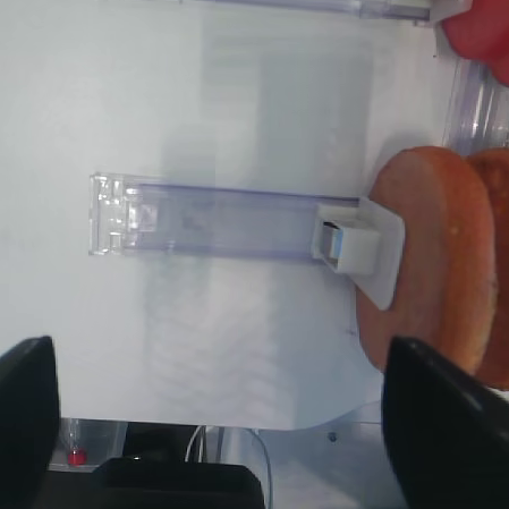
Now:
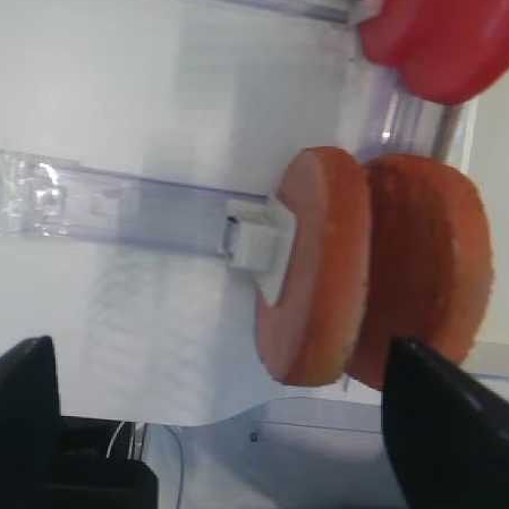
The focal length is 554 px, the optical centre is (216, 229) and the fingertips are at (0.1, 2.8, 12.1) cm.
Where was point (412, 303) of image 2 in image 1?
out of view
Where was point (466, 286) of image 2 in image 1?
out of view
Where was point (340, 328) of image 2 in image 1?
[473, 330]
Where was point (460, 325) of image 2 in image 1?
out of view
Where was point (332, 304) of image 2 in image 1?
[463, 306]
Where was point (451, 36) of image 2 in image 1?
out of view
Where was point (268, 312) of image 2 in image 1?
[377, 316]
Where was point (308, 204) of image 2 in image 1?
[418, 206]
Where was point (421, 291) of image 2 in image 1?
out of view
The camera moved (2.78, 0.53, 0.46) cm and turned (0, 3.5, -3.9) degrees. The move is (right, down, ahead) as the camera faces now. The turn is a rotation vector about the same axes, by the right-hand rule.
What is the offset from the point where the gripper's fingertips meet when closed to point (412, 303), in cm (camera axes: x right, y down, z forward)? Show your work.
In image 1: out of view, so can't triangulate
Depth ≈ 20.0 cm
Right of the camera = (x − centre x) × depth / focal length = (412 − 216) × 20.0 / 554 = 7.1 cm
Down from the camera = (y − centre y) × depth / focal length = (303 − 229) × 20.0 / 554 = 2.7 cm
Offset = (right, down, depth) − fingertips = (7.1, 2.7, 20.0) − (0.1, 2.8, 12.1) = (7.0, -0.1, 7.9) cm
Between the fingers? no
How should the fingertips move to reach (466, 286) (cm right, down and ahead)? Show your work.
In image 1: out of view, so can't triangulate
Depth ≈ 18.2 cm
Right of the camera = (x − centre x) × depth / focal length = (466 − 216) × 18.2 / 554 = 8.2 cm
Down from the camera = (y − centre y) × depth / focal length = (286 − 229) × 18.2 / 554 = 1.9 cm
Offset = (right, down, depth) − fingertips = (8.2, 1.9, 18.2) − (0.1, 2.8, 12.1) = (8.1, -0.9, 6.1) cm
Between the fingers? no
